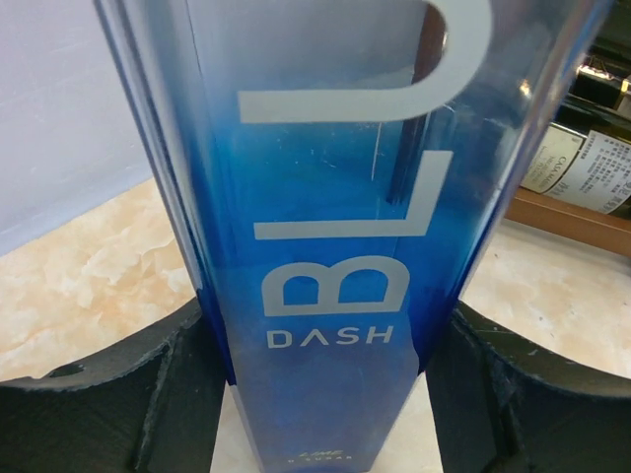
(1) Compare the surface at (398,263) with the surface at (4,346): which one is closer to the camera? Reply in plain English.
Solution: Of the two, the surface at (398,263) and the surface at (4,346), the one nearest the camera is the surface at (398,263).
(2) Compare the surface at (469,367) with the surface at (129,291): which one is closer to the camera? Reply in plain English.
Solution: Of the surface at (469,367) and the surface at (129,291), the one in front from the camera's view is the surface at (469,367).
(3) Can you tell how far the surface at (452,345) is from the camera (cm)? Reply in plain English.
Solution: The camera is separated from the surface at (452,345) by 10.3 cm.
(4) i need the depth for the surface at (579,368)
Use cm. Reply in plain English.
Solution: The distance from the camera to the surface at (579,368) is 7.4 cm.
